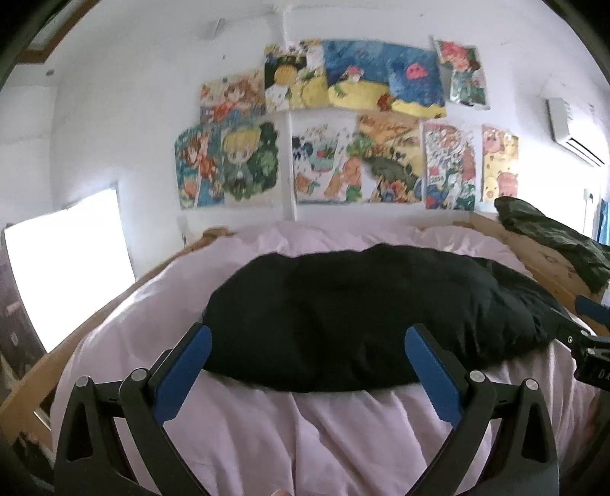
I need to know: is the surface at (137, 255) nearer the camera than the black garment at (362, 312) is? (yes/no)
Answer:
No
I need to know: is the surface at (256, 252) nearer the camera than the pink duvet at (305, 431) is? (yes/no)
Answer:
No
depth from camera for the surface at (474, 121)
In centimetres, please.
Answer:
69.5 centimetres
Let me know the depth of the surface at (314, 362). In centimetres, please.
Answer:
19.6 centimetres
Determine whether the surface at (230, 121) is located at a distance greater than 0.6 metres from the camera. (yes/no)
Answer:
Yes
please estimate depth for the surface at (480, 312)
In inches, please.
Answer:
7.7 inches
